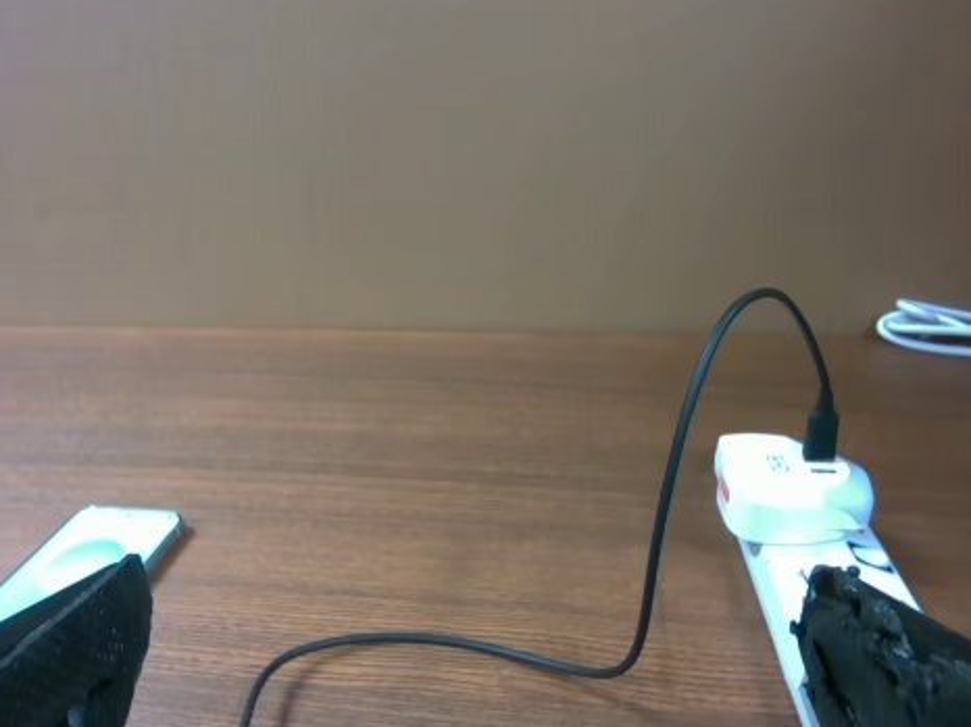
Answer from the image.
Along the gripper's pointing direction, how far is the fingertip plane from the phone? 22.8 cm forward.
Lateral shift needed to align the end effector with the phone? Around 21.1 cm to the left.
